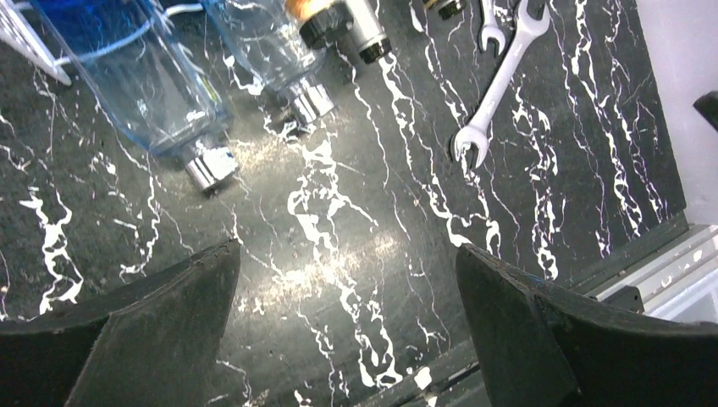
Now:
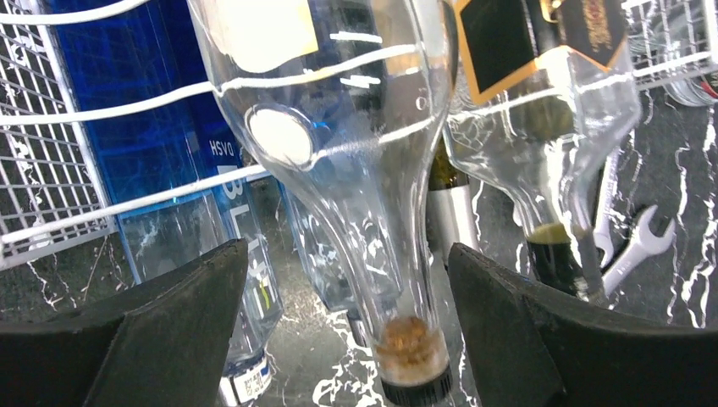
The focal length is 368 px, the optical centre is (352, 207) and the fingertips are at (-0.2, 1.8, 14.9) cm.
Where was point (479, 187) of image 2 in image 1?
[377, 3]
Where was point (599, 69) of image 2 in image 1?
out of view
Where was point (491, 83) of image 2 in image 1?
out of view
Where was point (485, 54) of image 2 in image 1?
out of view
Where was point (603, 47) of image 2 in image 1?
out of view
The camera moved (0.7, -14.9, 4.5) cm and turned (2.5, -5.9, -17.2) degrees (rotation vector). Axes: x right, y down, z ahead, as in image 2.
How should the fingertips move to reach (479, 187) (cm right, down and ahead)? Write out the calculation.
Same point in image 1: (377, 3)
Lens distortion: small
With the camera's turn undone = (377, 3) rotated by (-2.5, 5.9, 17.2) degrees = (471, 41)
Disparity in y = 41 - 187 = -146 px
Pixels from centre = 41 - 207 = -166 px
Depth = (focal length * move down - pixels from centre * move ahead) / disparity = (368 * (-14.9) - (-166) * 4.5) / (-146) = (-5483.2 - (-747)) / (-146) = -4736.2 / (-146) = 32.4 cm
Right of the camera = (x - centre x) * depth / focal length = (479 - 352) * 32.4 / 368 = 11.2 cm
Down from the camera = (y - centre y) * depth / focal length = (187 - 207) * 32.4 / 368 = -1.8 cm
Offset = (right, down, depth) - fingertips = (11.2, -1.8, 32.4) - (-0.2, 1.8, 14.9) = (11.4, -3.6, 17.5) cm
Between the fingers? no
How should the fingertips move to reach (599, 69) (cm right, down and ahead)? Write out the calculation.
Same point in image 1: out of view, so can't triangulate
Depth: about 13.5 cm
Right of the camera = (x - centre x) * depth / focal length = (599 - 352) * 13.5 / 368 = 9.1 cm
Down from the camera = (y - centre y) * depth / focal length = (69 - 207) * 13.5 / 368 = -5.1 cm
Offset = (right, down, depth) - fingertips = (9.1, -5.1, 13.5) - (-0.2, 1.8, 14.9) = (9.3, -6.9, -1.4) cm
Between the fingers? no
